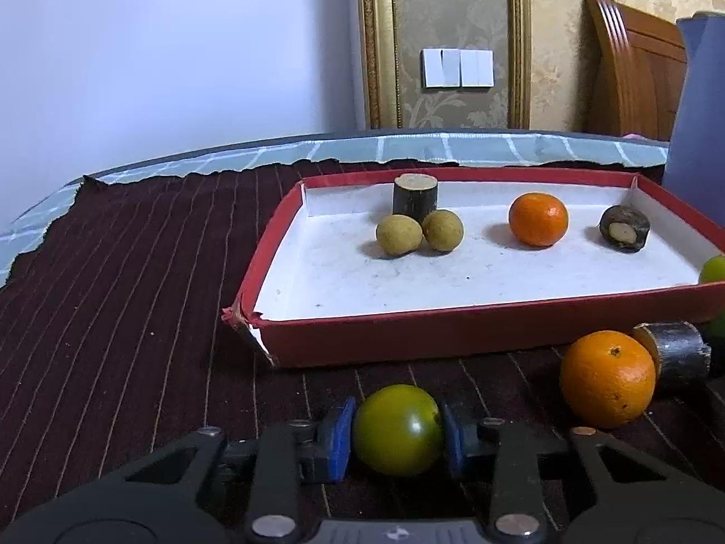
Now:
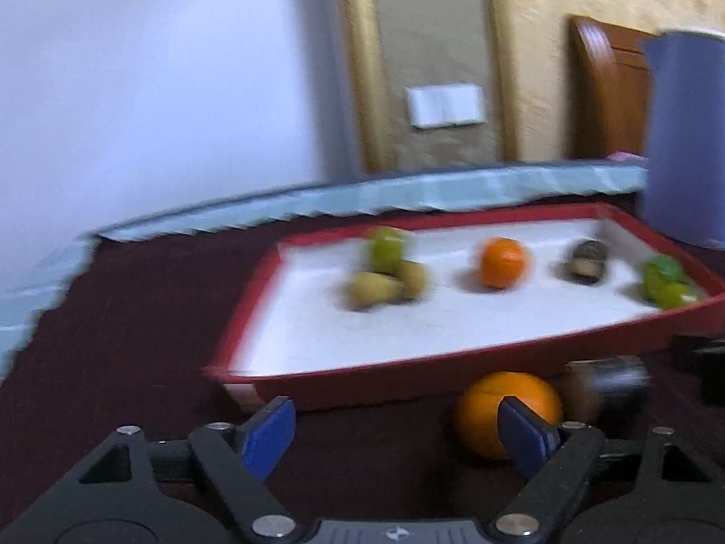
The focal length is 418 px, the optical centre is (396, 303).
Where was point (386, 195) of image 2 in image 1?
[404, 147]
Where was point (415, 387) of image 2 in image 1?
[464, 341]
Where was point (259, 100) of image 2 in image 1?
[266, 49]
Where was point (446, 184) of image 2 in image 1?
[466, 141]
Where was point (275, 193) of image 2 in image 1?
[280, 141]
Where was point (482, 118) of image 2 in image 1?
[496, 85]
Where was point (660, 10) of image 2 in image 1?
[679, 1]
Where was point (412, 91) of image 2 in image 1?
[426, 52]
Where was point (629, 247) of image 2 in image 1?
[663, 219]
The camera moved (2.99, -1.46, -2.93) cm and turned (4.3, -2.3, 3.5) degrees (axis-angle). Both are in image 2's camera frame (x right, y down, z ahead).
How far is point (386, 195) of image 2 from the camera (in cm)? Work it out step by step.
Match in image 1: (404, 147)
Lens distortion: too large to triangulate
Depth ≈ 57.0 cm
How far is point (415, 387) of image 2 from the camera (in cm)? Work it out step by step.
Match in image 1: (464, 341)
Lens distortion: small
Corrected for the turn = (464, 341) rotated by (-4.3, 2.3, -3.5) degrees = (485, 368)
Shift in x = 485 − 415 = 70 px
Pixels from centre = 485 − 396 = 89 px
Depth = (focal length × move right − pixels from centre × move ahead) ÷ shift = (418 × 2.99 − 89 × (-2.93)) ÷ 70 = (1249.82 − (-260.77)) ÷ 70 = 1510.59 ÷ 70 = 21.6 cm
